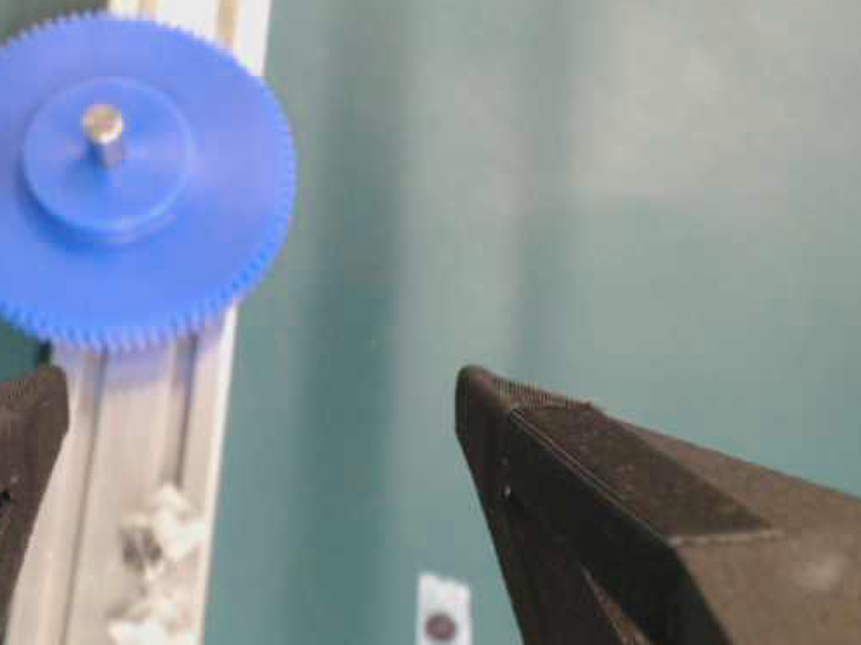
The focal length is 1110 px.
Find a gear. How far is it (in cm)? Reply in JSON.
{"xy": [113, 163], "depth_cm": 34.2}
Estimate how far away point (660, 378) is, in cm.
40.2
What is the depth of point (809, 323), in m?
0.415
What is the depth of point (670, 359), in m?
0.405
